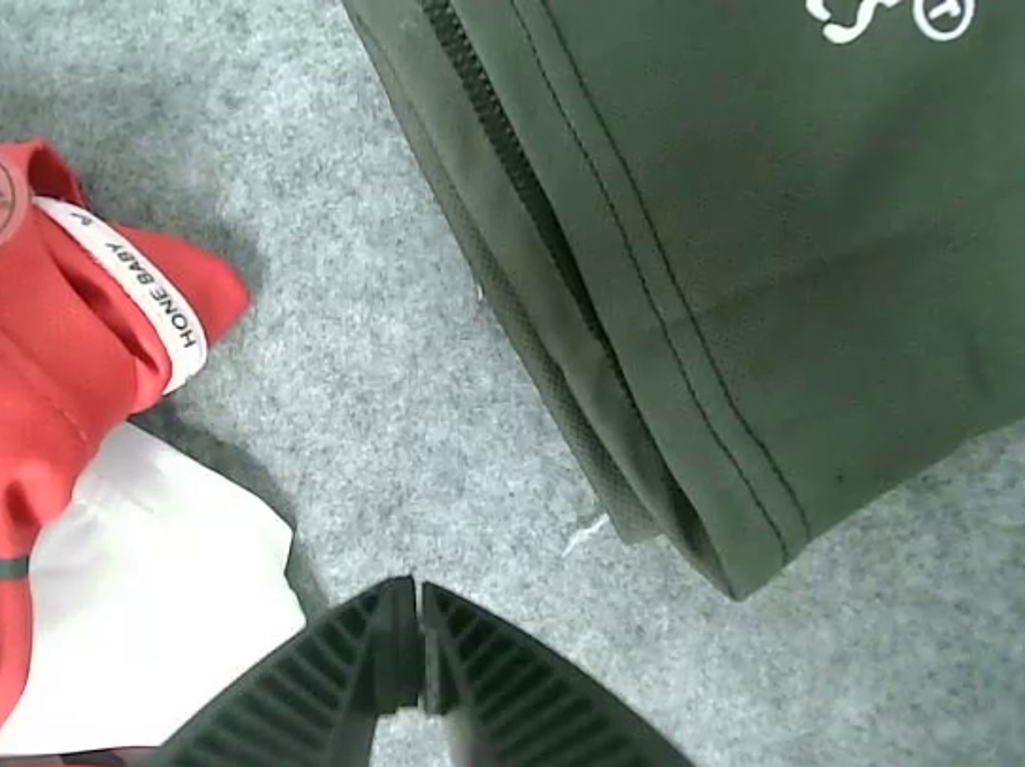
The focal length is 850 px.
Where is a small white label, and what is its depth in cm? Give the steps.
Position in the image: (165, 306)
Opposite edges: (81, 208), (194, 373)
Size in the image = √((194 − 81)² + (373 − 208)²) = 200 px
Actual size ≈ 4.3 cm
Distance from the camera = focal length × actual size / size in the image = 850 × 4.3 / 200 = 18.3 cm
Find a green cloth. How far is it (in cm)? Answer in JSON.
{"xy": [766, 235], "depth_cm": 18.0}
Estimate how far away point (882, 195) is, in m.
0.175
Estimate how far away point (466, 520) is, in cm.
20.6
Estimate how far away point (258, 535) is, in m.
0.203
